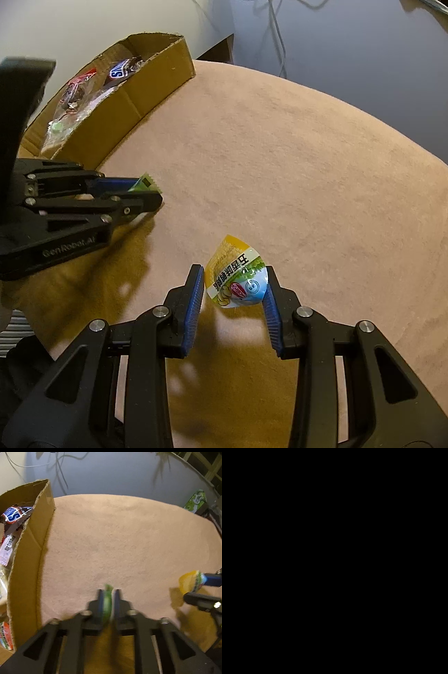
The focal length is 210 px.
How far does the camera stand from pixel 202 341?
5.70 inches

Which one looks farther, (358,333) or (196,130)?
(196,130)

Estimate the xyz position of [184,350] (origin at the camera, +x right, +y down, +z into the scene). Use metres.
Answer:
(-0.015, 0.047, 0.068)

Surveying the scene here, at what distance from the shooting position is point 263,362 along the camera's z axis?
0.133m

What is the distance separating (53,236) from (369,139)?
0.879 ft

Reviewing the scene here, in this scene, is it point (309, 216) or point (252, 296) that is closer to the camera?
point (252, 296)

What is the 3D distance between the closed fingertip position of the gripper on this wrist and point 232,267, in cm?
2.2

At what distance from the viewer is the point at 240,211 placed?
169 millimetres

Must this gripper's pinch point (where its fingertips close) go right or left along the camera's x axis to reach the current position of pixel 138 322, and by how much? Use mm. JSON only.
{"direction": "left", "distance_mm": 37}

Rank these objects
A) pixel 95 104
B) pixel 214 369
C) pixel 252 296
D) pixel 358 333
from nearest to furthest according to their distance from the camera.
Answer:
pixel 358 333 → pixel 252 296 → pixel 214 369 → pixel 95 104

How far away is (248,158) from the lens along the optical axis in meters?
0.182

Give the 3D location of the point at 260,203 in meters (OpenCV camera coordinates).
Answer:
(0.029, -0.016, 0.168)

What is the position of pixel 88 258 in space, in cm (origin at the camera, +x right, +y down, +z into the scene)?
(-13.4, 3.5, 17.8)

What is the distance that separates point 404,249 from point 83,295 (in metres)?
0.302

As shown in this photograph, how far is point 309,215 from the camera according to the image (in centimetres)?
16.0

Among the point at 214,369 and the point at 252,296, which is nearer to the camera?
the point at 252,296

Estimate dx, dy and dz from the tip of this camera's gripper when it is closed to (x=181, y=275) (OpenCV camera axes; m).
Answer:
(-0.038, 0.007, 0.032)

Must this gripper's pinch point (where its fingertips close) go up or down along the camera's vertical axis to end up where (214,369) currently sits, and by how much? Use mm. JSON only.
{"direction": "down", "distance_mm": 78}

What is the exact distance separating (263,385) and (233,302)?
0.085 meters

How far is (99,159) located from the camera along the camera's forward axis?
0.206 m

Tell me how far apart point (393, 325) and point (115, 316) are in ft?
0.791

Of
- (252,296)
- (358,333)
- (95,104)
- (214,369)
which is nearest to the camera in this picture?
(358,333)

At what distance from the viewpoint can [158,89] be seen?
0.677 feet

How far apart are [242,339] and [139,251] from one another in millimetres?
111

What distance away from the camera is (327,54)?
1.295ft

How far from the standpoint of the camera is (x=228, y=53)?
57.1cm

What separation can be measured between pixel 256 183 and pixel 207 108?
0.109 meters
